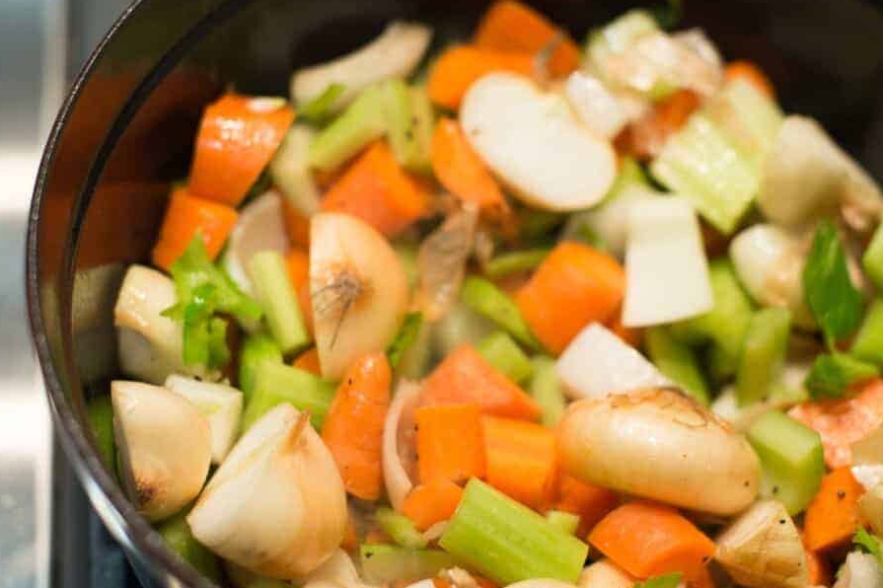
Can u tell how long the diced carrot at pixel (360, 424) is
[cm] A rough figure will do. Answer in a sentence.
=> I'd guess 3 centimeters.
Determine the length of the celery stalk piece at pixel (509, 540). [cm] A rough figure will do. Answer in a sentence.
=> It measures roughly 3 centimeters.
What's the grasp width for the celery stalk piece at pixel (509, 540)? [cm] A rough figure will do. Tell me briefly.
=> Close to 2 centimeters.
